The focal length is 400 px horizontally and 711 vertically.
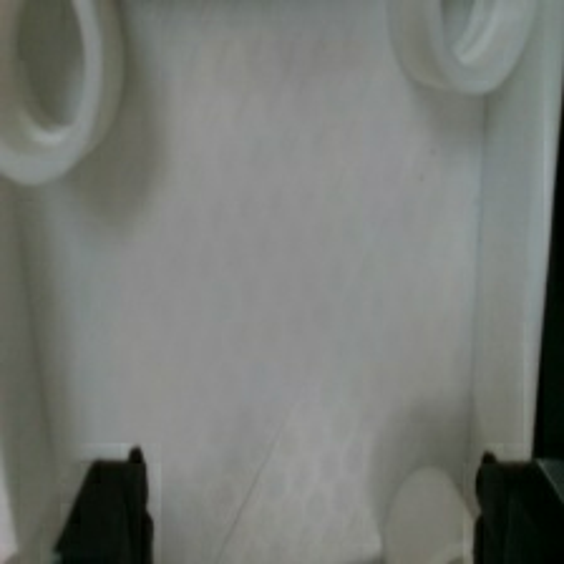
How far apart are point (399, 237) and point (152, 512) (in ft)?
0.345

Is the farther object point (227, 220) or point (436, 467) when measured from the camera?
point (436, 467)

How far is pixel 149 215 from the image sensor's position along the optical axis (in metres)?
0.128

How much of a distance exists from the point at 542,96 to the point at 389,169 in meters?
0.045

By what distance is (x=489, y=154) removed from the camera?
13.8 cm

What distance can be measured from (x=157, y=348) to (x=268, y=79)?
2.48 inches

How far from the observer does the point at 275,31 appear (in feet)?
0.409

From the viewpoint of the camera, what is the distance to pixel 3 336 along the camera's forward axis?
111mm

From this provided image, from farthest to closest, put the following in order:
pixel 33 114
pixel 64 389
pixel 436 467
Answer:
pixel 436 467 > pixel 64 389 > pixel 33 114

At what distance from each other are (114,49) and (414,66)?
89 mm

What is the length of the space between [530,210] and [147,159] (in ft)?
0.390

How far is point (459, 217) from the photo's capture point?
0.144 m

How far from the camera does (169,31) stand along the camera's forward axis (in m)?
0.121

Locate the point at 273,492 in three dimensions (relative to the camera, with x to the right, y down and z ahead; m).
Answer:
(-0.005, 0.046, 0.151)

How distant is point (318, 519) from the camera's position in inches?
6.15

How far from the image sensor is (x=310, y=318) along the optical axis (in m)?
0.142

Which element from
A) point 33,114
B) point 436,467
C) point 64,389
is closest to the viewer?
point 33,114

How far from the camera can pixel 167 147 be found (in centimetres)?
12.6

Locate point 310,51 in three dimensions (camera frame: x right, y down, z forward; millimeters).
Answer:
(8, -41, 127)

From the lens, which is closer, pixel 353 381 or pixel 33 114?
pixel 33 114

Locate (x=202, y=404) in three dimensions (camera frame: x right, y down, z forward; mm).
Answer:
(-30, 25, 141)

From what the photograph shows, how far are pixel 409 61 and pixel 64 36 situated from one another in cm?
10.4

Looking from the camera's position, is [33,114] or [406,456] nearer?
[33,114]
